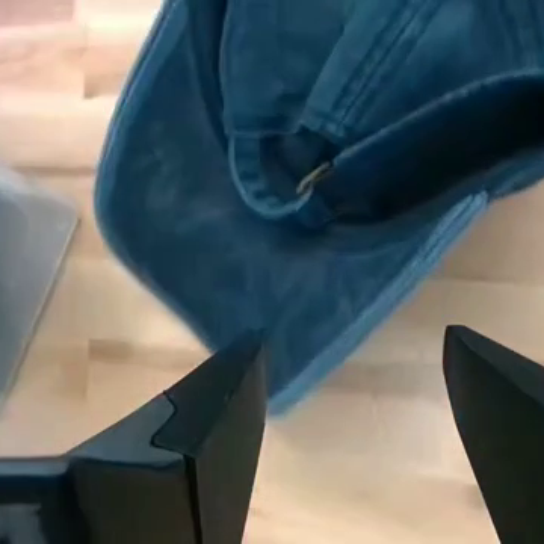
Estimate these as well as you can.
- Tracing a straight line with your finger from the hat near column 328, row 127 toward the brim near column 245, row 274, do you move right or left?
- Left.
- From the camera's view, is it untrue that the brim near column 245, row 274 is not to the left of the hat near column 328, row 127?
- Yes.
